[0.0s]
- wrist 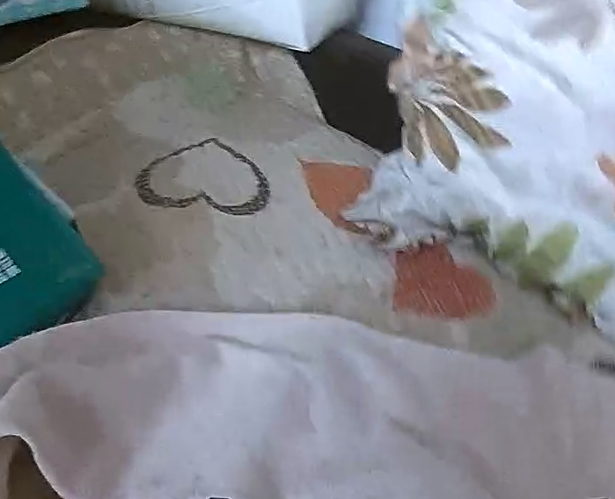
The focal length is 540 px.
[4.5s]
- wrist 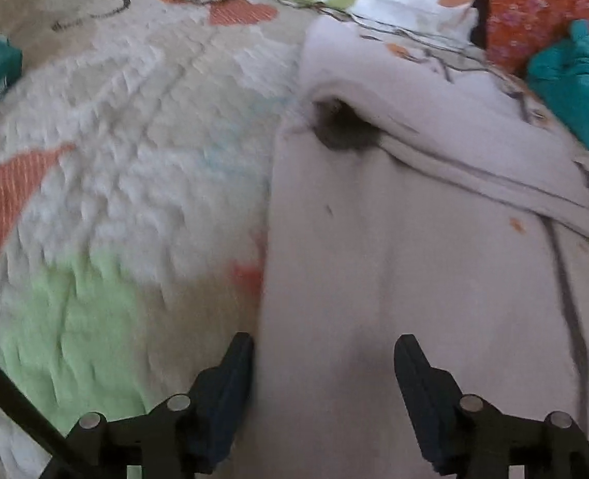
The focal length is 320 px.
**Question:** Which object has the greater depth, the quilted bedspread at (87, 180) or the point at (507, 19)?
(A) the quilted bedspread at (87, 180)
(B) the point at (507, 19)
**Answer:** B

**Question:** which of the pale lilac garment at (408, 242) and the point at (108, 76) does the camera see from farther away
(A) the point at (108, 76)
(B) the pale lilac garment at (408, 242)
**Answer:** A

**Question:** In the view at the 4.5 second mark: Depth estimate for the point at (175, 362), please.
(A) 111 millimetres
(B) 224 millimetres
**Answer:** A

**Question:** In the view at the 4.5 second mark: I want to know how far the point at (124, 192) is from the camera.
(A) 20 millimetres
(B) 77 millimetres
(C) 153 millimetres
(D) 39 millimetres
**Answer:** C

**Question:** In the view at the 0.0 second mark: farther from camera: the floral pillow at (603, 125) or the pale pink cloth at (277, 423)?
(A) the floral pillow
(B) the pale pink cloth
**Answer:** A

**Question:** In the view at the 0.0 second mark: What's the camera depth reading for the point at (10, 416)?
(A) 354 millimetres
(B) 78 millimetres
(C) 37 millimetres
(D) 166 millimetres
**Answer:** D

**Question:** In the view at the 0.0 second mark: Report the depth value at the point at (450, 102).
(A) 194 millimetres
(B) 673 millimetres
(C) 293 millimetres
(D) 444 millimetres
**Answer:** D

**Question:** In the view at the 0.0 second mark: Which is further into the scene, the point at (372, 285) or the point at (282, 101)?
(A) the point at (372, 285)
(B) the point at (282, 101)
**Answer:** B

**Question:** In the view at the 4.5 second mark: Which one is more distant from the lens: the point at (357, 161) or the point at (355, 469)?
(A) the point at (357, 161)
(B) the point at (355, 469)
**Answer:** A

